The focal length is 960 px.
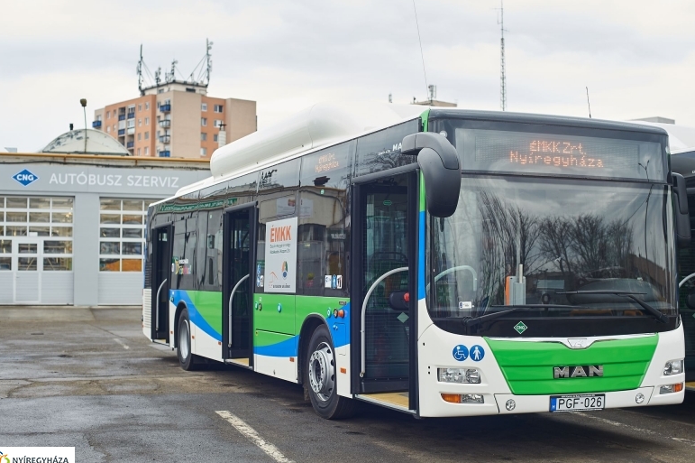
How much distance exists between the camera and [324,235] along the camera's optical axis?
9.83m

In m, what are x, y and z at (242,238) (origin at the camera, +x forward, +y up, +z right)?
(12.93, -0.10, -1.41)

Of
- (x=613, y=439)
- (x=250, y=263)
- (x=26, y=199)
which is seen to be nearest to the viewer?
(x=613, y=439)

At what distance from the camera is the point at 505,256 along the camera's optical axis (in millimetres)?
7655

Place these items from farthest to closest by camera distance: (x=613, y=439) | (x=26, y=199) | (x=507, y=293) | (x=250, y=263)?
(x=26, y=199)
(x=250, y=263)
(x=613, y=439)
(x=507, y=293)

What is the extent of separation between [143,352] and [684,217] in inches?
496

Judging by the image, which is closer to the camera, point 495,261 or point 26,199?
point 495,261

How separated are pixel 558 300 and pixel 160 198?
3048cm

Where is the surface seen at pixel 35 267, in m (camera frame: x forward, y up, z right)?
(35.35, -1.33, -11.52)

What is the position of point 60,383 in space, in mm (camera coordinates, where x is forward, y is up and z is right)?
(13084, -2070, -3919)

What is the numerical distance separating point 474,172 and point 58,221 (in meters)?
30.4

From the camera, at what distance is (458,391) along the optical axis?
7533 millimetres

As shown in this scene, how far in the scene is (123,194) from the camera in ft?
119

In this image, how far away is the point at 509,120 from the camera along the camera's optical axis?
26.1 feet

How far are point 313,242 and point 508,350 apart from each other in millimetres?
3161

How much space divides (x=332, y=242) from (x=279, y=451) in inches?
92.5

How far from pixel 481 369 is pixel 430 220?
1245 mm

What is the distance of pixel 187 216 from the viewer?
1530cm

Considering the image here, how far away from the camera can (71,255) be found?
3576 centimetres

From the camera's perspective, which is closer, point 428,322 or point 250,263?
point 428,322

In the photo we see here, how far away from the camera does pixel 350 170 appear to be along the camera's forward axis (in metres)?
9.38

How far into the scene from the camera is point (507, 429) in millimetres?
9495

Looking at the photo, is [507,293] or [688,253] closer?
[507,293]
